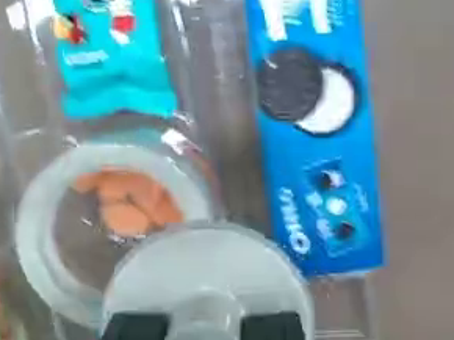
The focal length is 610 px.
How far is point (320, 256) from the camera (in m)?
0.34
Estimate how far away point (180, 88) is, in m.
0.41
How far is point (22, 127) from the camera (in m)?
0.41
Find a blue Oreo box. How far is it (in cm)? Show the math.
Position in the image: (304, 13)
Edge pixels: (257, 121), (371, 108)
Apparent span = √((371 - 257)² + (121 - 108)²) = 115 px
Actual span ≈ 6.2 cm
Depth = focal length × actual span / apparent span = 610 × 6.2 / 115 = 32.9 cm
